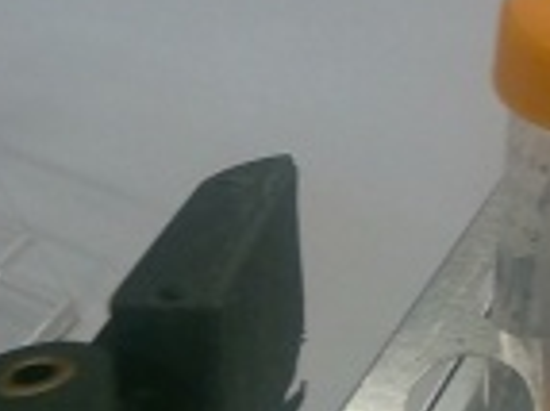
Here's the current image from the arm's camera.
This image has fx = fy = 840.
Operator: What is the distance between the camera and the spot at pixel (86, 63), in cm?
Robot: Looks like 33.4 centimeters.
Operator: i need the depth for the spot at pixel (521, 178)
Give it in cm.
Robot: 10.7 centimeters or so.
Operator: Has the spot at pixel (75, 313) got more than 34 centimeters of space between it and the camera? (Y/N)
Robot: N
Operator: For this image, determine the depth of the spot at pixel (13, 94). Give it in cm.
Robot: The camera is 32.8 centimeters from the spot at pixel (13, 94).
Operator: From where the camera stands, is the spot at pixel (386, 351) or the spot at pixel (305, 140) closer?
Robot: It's the spot at pixel (386, 351).
